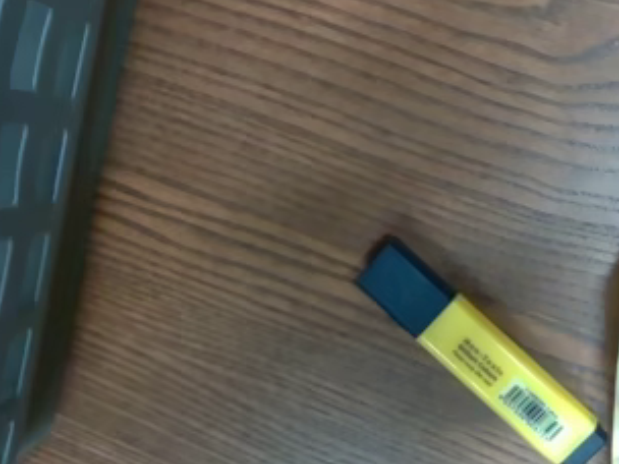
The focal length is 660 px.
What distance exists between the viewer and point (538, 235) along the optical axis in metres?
0.248

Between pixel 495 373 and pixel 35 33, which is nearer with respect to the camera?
pixel 35 33

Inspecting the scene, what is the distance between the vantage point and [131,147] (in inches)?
11.56

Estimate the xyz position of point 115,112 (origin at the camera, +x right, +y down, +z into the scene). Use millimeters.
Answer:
(-77, -48, 295)

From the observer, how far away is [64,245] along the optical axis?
0.273 meters

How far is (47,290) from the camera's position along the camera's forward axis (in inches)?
10.36

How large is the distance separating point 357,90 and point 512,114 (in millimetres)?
61

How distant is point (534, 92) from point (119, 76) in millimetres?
167

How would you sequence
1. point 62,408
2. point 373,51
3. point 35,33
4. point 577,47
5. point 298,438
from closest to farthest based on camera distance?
1. point 35,33
2. point 577,47
3. point 373,51
4. point 298,438
5. point 62,408

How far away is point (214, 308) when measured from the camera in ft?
0.947

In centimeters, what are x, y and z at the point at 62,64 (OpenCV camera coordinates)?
(-7.6, -5.3, 23.3)

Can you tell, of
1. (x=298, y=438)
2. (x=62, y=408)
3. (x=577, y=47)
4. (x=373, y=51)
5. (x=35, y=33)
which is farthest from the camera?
(x=62, y=408)

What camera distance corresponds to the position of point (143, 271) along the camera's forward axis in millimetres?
297

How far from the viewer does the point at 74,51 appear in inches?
9.36

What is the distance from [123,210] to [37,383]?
76mm

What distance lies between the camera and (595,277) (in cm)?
24.3

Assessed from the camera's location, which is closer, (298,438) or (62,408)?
(298,438)

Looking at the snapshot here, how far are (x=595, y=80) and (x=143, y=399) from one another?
0.754ft

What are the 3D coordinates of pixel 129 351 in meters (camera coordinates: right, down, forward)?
(-0.075, 0.052, 0.301)

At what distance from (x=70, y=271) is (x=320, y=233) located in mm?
102

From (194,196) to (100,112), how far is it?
47 mm

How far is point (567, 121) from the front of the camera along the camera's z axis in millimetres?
243

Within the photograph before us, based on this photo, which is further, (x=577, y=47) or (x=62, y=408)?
(x=62, y=408)
